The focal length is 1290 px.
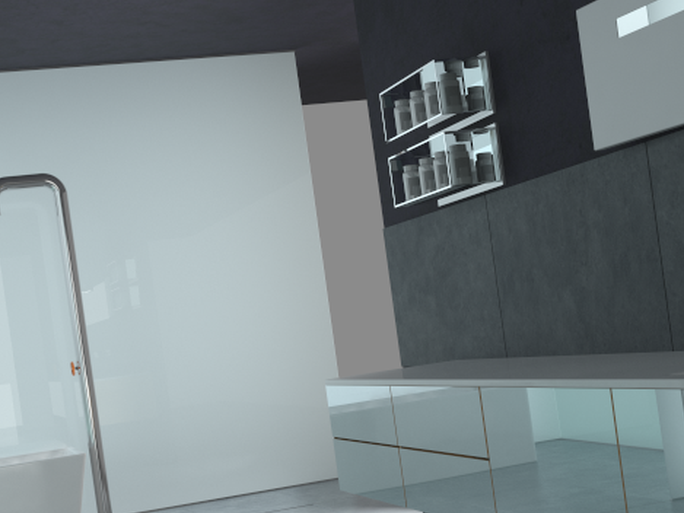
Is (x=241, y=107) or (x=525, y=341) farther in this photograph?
(x=241, y=107)

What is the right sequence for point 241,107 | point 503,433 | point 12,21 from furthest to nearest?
point 241,107 > point 12,21 > point 503,433

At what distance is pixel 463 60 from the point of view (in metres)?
5.96

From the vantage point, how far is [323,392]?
1129 centimetres

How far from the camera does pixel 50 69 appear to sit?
10813mm

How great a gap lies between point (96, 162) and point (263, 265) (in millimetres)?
1658

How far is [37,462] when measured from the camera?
30.6ft

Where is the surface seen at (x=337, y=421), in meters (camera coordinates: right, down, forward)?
(-0.02, 0.81, 6.28)

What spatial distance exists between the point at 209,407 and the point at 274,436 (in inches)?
24.9

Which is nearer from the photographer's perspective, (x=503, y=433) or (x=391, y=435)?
(x=503, y=433)

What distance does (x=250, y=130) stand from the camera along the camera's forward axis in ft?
37.1

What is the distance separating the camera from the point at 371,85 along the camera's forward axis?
744 cm

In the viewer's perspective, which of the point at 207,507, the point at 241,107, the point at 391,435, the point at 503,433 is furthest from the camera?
the point at 241,107

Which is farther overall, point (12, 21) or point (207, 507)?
point (207, 507)

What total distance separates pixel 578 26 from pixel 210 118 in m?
6.58

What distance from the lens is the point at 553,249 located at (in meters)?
5.54

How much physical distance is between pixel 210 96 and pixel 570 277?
249 inches

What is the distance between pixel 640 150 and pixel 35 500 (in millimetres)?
5994

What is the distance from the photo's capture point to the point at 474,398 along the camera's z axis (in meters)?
4.68

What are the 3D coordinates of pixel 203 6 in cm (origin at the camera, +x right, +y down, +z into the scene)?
(-102, -182, 960)

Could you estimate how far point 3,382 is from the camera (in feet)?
34.3

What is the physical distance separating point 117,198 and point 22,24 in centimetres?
197

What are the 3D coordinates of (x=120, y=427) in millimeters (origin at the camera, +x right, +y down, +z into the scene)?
(-1855, 1432, 10708)
